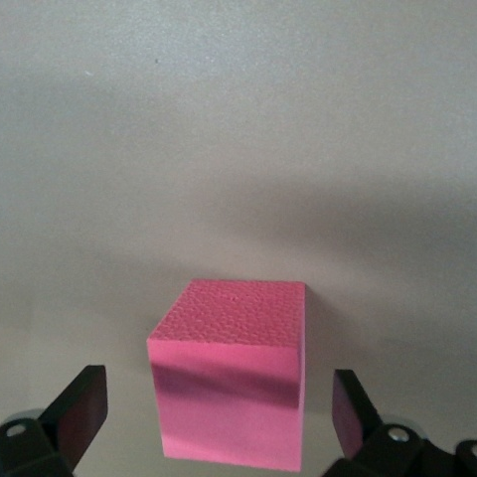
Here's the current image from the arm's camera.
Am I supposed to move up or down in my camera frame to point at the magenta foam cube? up
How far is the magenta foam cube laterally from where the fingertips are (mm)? 4 mm to the right
